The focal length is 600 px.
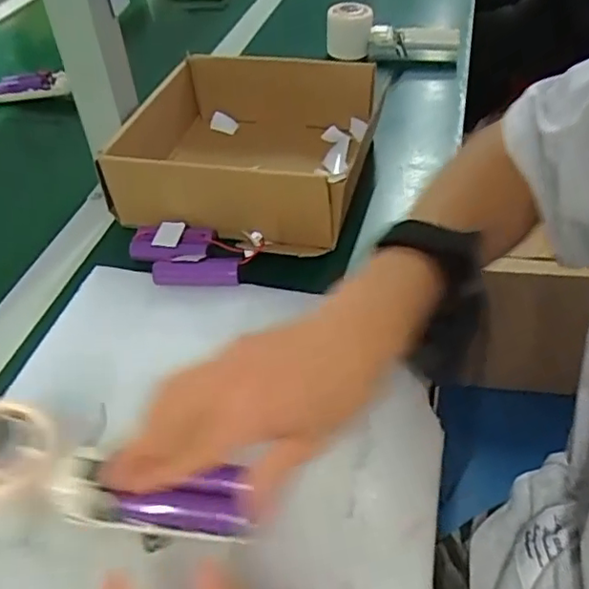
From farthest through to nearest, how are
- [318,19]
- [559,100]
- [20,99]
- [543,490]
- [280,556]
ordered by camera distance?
[318,19] → [20,99] → [543,490] → [559,100] → [280,556]

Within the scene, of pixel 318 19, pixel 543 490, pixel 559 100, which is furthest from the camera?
pixel 318 19

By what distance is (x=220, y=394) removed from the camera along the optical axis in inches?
12.09

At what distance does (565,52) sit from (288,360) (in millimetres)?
1243

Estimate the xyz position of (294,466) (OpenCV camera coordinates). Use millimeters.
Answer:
(0, 91, 324)

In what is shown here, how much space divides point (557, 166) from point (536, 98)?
2.48 inches

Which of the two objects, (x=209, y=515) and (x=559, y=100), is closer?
(x=209, y=515)

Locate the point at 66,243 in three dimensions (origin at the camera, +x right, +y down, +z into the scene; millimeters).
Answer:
(-199, -44, 523)

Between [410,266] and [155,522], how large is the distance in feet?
0.629

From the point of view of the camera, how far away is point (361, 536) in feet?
1.076

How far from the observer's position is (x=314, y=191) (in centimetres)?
45.5

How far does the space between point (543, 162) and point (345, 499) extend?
0.775 feet

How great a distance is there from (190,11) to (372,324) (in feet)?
2.965

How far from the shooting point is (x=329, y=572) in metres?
0.312

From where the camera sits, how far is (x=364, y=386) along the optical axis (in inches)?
13.15

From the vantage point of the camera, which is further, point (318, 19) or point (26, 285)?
point (318, 19)

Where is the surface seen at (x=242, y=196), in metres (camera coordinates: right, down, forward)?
(-0.041, -0.078, 0.477)

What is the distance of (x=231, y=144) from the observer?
2.118 ft

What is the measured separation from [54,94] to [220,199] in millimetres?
368

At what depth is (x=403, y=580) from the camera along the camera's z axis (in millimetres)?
311

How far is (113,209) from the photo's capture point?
52.8 centimetres

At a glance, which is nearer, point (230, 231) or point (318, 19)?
point (230, 231)

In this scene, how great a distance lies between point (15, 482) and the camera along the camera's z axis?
11.79 inches
